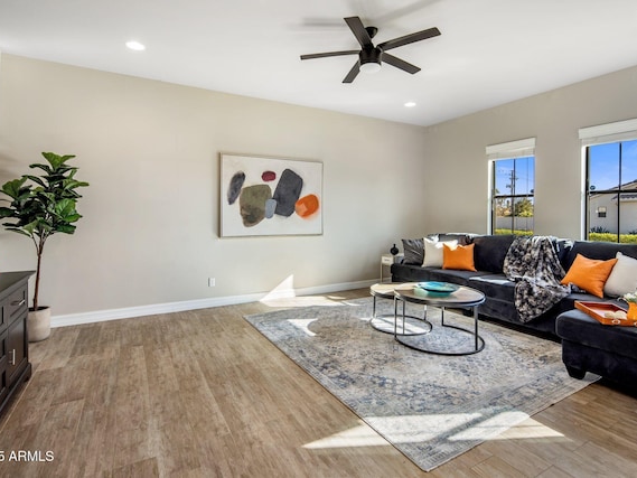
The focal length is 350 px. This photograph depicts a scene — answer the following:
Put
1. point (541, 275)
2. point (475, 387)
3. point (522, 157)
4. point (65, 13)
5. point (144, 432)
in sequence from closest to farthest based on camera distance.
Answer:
point (144, 432), point (475, 387), point (65, 13), point (541, 275), point (522, 157)

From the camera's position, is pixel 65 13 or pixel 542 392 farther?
pixel 65 13

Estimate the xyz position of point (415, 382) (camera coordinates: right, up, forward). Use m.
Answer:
(0.71, -1.04, 2.55)

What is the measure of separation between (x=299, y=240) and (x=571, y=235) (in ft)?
11.9

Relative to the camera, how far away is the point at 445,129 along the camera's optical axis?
6090mm

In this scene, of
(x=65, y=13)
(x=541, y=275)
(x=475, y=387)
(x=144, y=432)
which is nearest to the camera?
(x=144, y=432)

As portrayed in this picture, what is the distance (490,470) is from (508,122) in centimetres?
480

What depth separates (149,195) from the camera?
4345mm

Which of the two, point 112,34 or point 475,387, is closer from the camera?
point 475,387

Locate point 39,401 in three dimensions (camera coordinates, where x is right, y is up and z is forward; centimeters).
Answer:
(-183, -107, 240)

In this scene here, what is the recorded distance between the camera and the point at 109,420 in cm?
217

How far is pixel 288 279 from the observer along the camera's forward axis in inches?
209

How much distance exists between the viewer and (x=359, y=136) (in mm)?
5822

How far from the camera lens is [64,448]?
192 centimetres

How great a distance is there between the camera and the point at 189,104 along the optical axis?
14.9 ft

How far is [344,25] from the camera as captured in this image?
305 centimetres

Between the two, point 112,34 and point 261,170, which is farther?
point 261,170

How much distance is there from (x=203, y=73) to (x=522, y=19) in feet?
10.7

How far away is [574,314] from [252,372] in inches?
100

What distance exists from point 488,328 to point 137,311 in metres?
4.05

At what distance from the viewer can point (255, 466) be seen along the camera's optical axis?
1.75 m

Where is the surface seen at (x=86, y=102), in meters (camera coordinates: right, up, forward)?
(-2.57, 1.52, 4.03)

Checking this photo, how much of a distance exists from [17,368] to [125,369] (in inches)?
26.3
